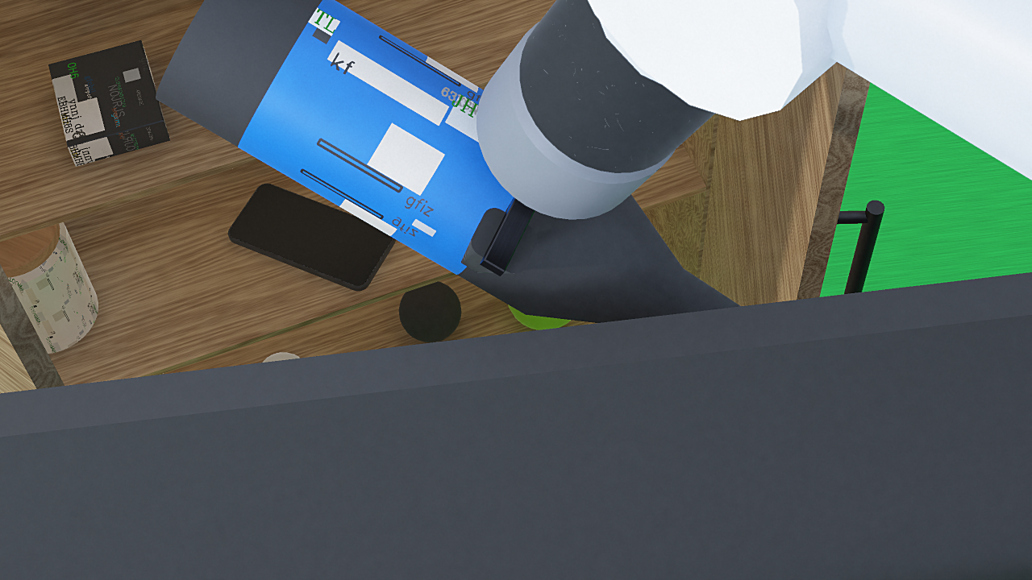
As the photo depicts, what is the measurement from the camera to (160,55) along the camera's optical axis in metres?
1.335

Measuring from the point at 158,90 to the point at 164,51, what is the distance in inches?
26.59

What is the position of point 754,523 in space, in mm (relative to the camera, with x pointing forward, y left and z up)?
(802, -117, -115)

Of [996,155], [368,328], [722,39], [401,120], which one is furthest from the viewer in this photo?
[368,328]

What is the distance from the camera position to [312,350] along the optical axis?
1.762m

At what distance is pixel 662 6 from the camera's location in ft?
1.589

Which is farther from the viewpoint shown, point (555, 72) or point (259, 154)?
point (259, 154)

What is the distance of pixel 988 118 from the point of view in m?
0.417

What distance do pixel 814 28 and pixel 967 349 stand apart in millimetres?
273

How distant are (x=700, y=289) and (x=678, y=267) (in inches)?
0.55

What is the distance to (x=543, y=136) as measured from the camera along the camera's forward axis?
0.606 metres

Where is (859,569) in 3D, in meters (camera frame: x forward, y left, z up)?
(0.869, -0.182, -0.148)

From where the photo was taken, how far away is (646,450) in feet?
2.369

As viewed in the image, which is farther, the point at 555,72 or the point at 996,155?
the point at 555,72

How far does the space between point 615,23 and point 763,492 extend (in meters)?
0.330

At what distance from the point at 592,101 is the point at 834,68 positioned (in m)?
0.339

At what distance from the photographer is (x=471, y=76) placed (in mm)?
1313

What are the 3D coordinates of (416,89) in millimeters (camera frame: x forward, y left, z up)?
(684, 42, 84)

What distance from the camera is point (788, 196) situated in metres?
1.050

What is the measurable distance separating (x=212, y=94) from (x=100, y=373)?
0.840 m

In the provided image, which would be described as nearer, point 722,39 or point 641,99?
point 722,39

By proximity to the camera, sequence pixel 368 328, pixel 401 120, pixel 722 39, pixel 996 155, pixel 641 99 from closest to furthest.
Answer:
pixel 996 155, pixel 722 39, pixel 641 99, pixel 401 120, pixel 368 328

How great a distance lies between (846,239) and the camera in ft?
6.000
